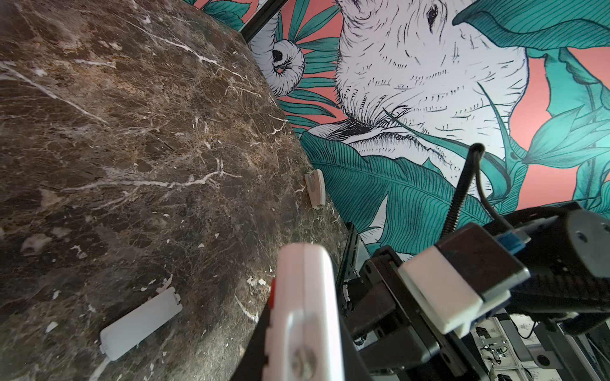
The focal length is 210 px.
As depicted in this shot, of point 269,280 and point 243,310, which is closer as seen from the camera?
point 243,310

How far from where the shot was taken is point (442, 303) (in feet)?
0.335

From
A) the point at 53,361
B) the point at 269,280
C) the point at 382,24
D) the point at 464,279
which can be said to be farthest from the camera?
the point at 382,24

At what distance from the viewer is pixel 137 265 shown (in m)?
0.211

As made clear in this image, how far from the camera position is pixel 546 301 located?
14.6 cm

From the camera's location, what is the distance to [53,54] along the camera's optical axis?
226 mm

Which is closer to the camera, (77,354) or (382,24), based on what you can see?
(77,354)

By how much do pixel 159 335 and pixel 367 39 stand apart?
0.767m

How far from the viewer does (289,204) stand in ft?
1.624

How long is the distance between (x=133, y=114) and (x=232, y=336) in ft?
0.941

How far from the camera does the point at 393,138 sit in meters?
0.680

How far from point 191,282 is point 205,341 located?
60mm

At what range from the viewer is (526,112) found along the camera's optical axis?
553 millimetres

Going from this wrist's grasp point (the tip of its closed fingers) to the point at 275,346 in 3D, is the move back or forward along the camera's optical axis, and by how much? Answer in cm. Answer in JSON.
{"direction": "back", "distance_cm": 5.0}

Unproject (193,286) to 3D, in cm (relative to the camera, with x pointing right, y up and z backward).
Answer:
(-12.0, -11.0, -24.6)

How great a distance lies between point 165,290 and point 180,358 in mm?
62

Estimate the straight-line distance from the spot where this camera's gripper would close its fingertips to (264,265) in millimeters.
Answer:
271

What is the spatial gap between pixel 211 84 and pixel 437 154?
0.647 m

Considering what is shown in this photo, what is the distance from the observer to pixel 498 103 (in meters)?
0.568

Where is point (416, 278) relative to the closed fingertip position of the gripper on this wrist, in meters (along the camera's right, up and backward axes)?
(0.062, 0.004, -0.017)

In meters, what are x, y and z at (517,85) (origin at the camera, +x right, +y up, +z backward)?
(0.557, 0.234, -0.545)

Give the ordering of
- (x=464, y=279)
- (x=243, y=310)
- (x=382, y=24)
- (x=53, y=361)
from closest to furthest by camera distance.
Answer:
(x=464, y=279), (x=53, y=361), (x=243, y=310), (x=382, y=24)

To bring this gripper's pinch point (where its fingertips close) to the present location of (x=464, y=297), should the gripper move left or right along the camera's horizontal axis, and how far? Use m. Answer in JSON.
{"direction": "right", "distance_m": 0.078}

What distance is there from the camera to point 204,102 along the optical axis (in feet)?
1.299

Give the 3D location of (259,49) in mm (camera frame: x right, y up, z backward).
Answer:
(-139, 441, -755)

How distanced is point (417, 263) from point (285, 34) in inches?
31.06
